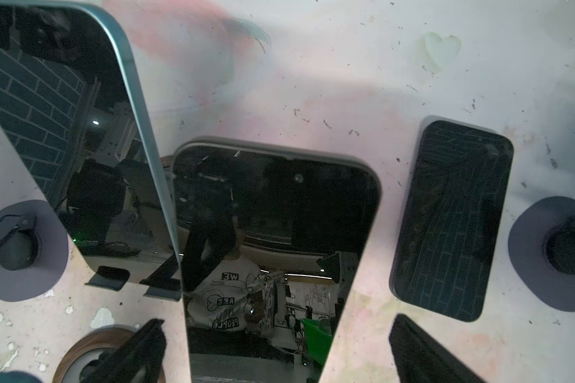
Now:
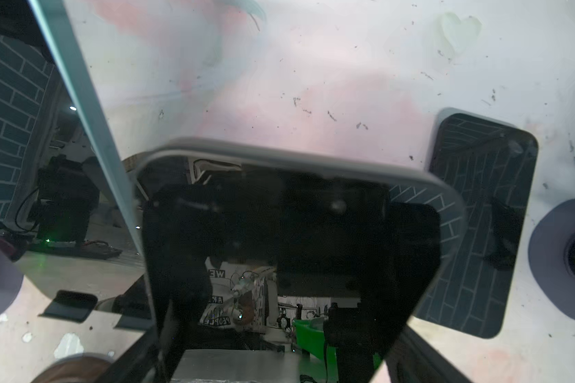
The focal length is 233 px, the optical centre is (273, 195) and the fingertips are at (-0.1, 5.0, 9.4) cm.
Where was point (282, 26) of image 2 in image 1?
[284, 49]
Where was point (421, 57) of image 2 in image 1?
[406, 72]
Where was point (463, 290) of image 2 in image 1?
[446, 277]
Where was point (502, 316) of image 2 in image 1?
[482, 302]
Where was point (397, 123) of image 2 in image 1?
[385, 130]
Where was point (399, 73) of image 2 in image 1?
[387, 86]
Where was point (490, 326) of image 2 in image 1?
[471, 311]
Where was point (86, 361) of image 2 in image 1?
[116, 331]
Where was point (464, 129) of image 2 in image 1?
[445, 134]
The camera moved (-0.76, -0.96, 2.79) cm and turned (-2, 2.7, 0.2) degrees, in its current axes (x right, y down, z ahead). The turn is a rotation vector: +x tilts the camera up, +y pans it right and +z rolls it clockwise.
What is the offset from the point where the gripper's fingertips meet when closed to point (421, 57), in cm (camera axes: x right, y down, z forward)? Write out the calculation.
Match in image 1: (406, 72)
Lens distortion: small
With the camera's turn undone = (406, 72) rotated by (2, -2.7, -0.2) degrees = (394, 64)
Disparity in x = 394 − 421 = -27 px
Pixels from centre = 394 − 273 = 121 px
Depth = (focal length × move right − pixels from centre × move ahead) / disparity = (233 × (-0.76) − 121 × 2.79) / (-27) = (-177.08 − 337.59) / (-27) = -514.67 / (-27) = 19.1 cm
Right of the camera ≈ 12.1 cm
Down from the camera ≈ -10.7 cm
Offset = (right, down, depth) − fingertips = (12.1, -10.7, 19.1) − (-0.1, 5.0, 9.4) = (12.2, -15.7, 9.7) cm
Would closing now pinch that exact spot? no
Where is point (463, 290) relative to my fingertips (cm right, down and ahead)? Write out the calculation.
Match in image 1: (446, 277)
Lens distortion: small
With the camera's turn undone = (446, 277) rotated by (2, -2.7, -0.2) degrees = (428, 265)
Disparity in x = 428 − 463 = -35 px
Pixels from centre = 428 − 273 = 155 px
Depth = (focal length × move right − pixels from centre × move ahead) / disparity = (233 × (-0.76) − 155 × 2.79) / (-35) = (-177.08 − 432.45) / (-35) = -609.53 / (-35) = 17.4 cm
Right of the camera ≈ 14.2 cm
Down from the camera ≈ 6.6 cm
Offset = (right, down, depth) − fingertips = (14.2, 6.6, 17.4) − (-0.1, 5.0, 9.4) = (14.3, 1.6, 8.0) cm
Would closing now pinch that exact spot? no
